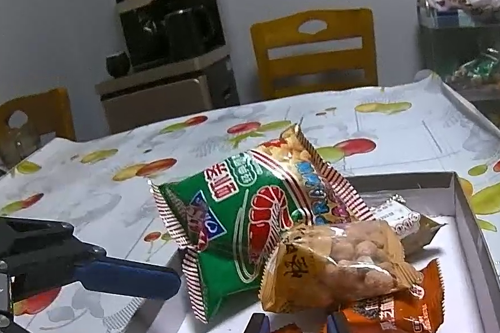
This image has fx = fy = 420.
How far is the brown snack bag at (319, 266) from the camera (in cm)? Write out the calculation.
Actual size ≈ 7.6 cm
Edges: (264, 271), (404, 260)
Size in pixels = √((404 − 264)² + (271 − 260)²) = 140 px
Depth = focal length × actual size ÷ size in pixels = 420 × 7.6 ÷ 140 = 22.8 cm
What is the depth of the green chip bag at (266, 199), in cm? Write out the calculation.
Actual size ≈ 11.0 cm
Edges: (184, 250), (326, 162)
Size in pixels = √((326 − 184)² + (250 − 162)²) = 167 px
Depth = focal length × actual size ÷ size in pixels = 420 × 11.0 ÷ 167 = 27.7 cm
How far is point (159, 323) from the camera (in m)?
0.24
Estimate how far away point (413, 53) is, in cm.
146.4
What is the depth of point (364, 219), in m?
0.26
